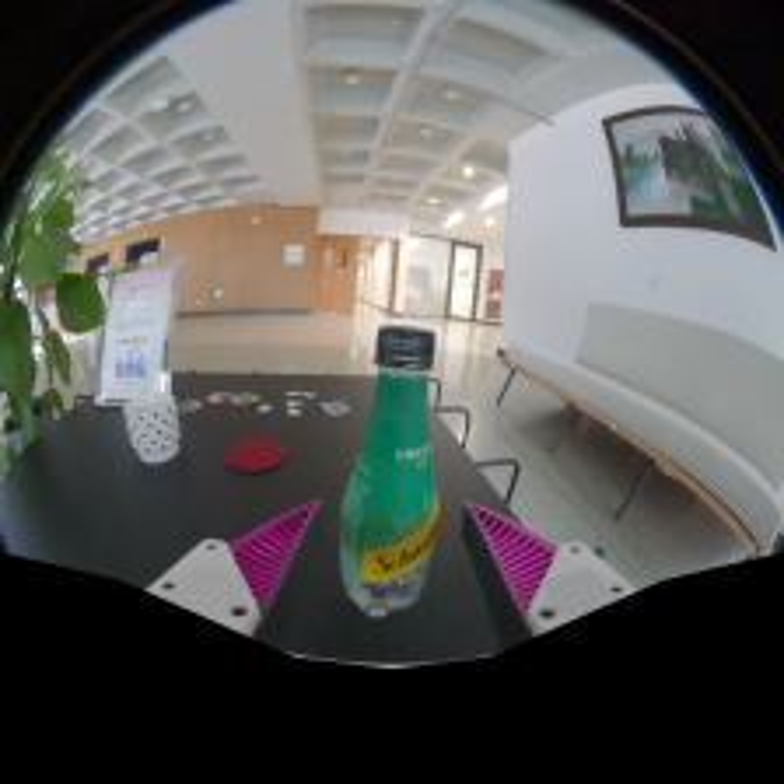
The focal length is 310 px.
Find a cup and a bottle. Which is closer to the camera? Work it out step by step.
Cup: at (152, 421), depth ≈ 30.9 cm
Bottle: at (390, 509), depth ≈ 15.7 cm
Comparison: 15.7 < 30.9
Closer: bottle
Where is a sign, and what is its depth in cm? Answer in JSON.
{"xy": [138, 323], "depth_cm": 48.2}
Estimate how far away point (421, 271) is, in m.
6.526
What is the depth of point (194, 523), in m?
0.251
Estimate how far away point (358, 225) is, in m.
6.370
